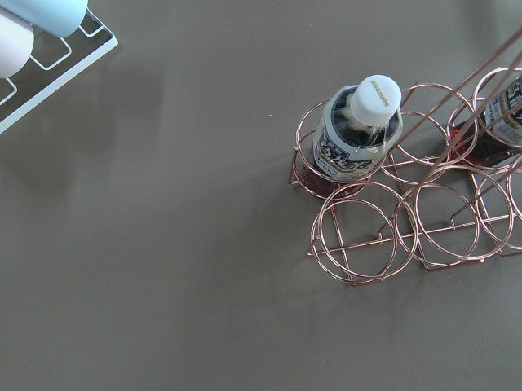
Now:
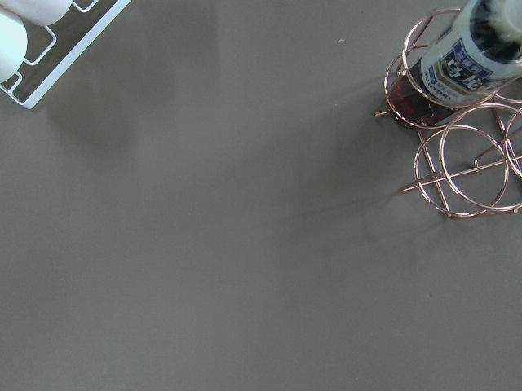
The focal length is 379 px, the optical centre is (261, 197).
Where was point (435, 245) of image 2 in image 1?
[336, 310]
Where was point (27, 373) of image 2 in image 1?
out of view
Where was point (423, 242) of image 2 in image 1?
[325, 306]
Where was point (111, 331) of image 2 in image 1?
[12, 367]
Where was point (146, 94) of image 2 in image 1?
[89, 144]
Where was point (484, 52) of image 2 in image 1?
[341, 137]
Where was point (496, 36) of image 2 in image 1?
[348, 125]
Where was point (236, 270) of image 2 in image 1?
[143, 317]
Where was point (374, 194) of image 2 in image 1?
[284, 255]
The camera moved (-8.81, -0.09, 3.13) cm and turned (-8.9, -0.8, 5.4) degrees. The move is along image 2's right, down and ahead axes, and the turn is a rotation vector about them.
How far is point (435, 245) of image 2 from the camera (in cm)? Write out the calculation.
In image 1: (336, 310)
Lens distortion: small
With the camera's turn undone = (336, 310) rotated by (8.9, 0.8, -5.4) degrees = (346, 241)
Shift in x = 346 - 435 = -89 px
Pixels from centre = 346 - 261 = 85 px
Depth = (focal length * move right - pixels from centre * move ahead) / shift = (379 * (-8.81) - 85 * 3.13) / (-89) = (-3338.99 - 266.05) / (-89) = -3605.04 / (-89) = 40.5 cm
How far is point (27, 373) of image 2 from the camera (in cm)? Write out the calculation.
In image 1: out of view, so can't triangulate
Estimated depth ~ 40.4 cm
